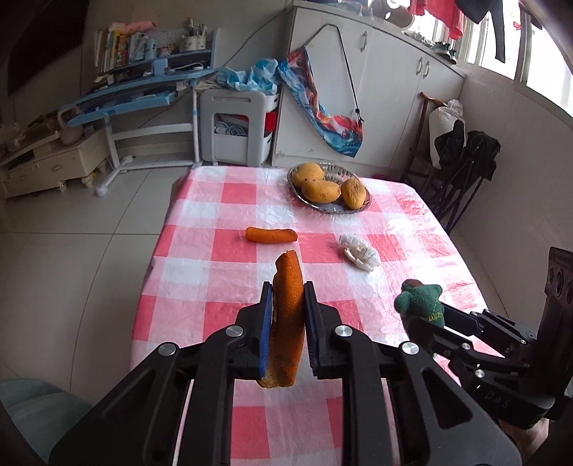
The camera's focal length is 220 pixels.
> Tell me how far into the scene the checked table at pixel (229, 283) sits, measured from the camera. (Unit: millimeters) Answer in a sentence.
The z-distance from the camera to the checked table at pixel (229, 283) is 238 mm.
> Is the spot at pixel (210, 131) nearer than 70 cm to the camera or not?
No
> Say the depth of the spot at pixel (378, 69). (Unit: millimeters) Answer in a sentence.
The spot at pixel (378, 69) is at a depth of 873 mm.
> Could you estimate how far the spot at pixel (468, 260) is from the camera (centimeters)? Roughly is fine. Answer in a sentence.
The estimated depth of the spot at pixel (468, 260) from the camera is 100 cm.
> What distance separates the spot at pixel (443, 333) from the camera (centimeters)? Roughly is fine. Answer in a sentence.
The distance from the camera to the spot at pixel (443, 333) is 11 cm.
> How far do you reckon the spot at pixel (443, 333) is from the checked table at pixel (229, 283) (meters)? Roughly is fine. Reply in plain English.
Straight-line distance, the spot at pixel (443, 333) to the checked table at pixel (229, 283): 0.21 m.
